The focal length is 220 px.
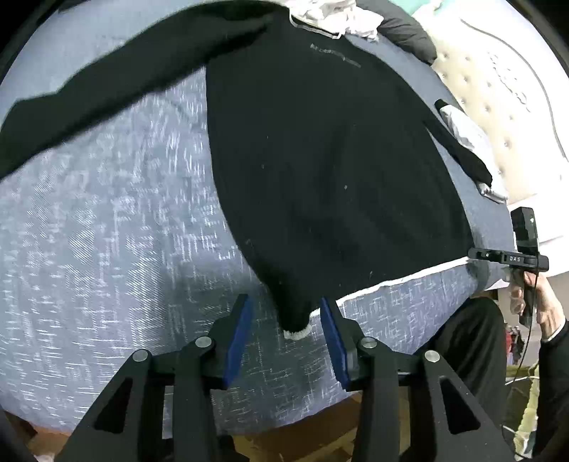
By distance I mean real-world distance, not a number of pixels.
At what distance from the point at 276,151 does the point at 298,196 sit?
0.048 metres

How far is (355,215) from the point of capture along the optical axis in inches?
8.30

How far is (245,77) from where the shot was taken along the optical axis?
0.199 m

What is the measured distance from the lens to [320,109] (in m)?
0.234

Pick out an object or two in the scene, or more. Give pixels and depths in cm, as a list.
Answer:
- black sweater [320,160]: 21.0 cm
- blue-grey bed [106,248]: 11.7 cm

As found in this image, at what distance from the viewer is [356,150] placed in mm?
239

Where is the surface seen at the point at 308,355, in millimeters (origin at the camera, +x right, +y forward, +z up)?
(19, 157, -89)

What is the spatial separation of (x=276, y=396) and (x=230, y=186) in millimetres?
170

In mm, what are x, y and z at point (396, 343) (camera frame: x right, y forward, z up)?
(121, 198, -109)

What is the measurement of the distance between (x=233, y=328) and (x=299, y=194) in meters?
0.135

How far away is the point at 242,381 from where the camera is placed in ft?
0.428

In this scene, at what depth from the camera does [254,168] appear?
0.179 m

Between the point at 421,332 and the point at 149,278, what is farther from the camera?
the point at 421,332

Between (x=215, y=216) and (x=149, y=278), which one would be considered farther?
(x=215, y=216)

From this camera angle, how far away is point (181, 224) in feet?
0.484

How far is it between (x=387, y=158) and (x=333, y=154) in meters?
0.103

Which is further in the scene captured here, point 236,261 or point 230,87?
point 230,87

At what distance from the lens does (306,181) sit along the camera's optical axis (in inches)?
7.73
